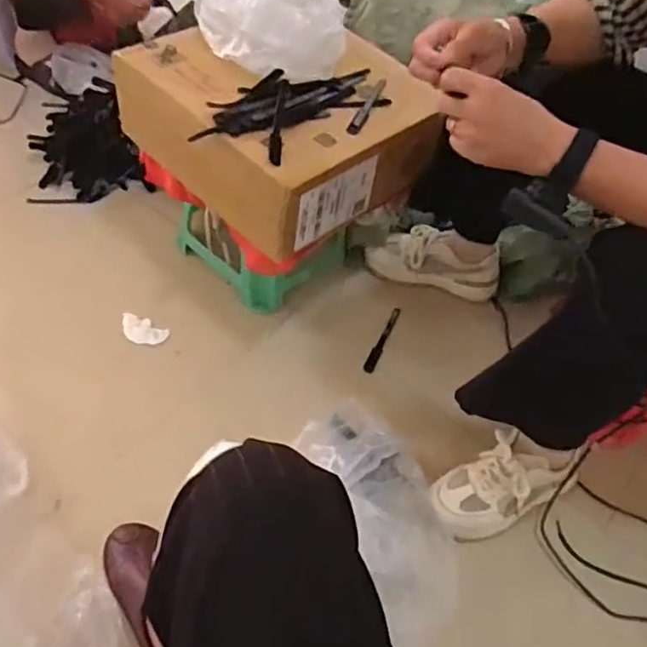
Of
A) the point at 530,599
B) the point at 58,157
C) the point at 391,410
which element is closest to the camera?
the point at 530,599

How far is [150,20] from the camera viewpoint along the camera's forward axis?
148.1 cm

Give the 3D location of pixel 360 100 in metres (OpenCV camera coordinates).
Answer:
(0.055, -0.331, 0.930)

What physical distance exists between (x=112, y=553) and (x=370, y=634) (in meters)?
0.502

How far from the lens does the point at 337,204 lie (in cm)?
89.5

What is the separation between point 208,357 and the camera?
1.058m

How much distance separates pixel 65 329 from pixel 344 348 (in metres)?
0.475

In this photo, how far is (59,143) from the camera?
1264mm

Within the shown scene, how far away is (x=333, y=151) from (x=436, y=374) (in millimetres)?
417

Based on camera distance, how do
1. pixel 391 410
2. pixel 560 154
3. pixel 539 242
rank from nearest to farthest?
1. pixel 560 154
2. pixel 391 410
3. pixel 539 242

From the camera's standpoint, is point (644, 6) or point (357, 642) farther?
point (644, 6)

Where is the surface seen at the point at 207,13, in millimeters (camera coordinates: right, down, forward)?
(-173, -461, 929)

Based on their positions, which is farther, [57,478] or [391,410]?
[391,410]

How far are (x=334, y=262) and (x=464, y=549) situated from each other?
558 millimetres

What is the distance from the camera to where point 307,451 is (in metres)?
0.907

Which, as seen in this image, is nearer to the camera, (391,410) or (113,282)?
(391,410)

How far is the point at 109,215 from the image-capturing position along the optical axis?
4.005 ft

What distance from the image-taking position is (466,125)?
0.625 m

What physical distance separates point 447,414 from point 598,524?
0.276 metres

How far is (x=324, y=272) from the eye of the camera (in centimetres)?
117.8

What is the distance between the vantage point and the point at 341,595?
1.400ft

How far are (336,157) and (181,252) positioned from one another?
1.504ft

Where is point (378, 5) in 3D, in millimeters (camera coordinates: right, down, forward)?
(116, -670, 1322)
